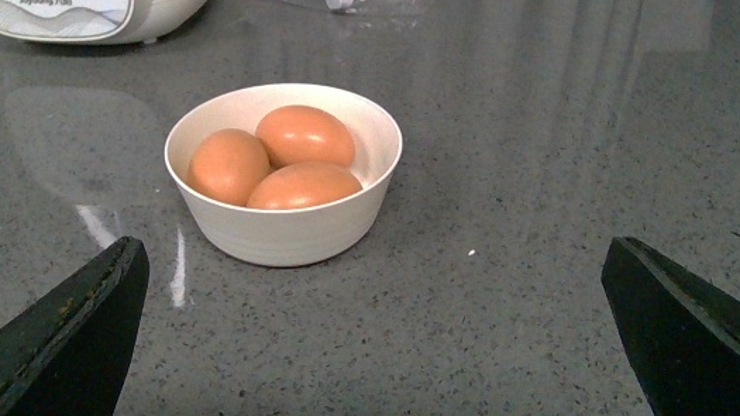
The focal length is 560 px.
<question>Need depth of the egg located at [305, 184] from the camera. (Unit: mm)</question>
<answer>255 millimetres</answer>
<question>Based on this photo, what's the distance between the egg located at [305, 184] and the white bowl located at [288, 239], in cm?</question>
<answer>2.6 centimetres</answer>
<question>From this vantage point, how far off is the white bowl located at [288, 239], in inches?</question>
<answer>9.8 inches</answer>
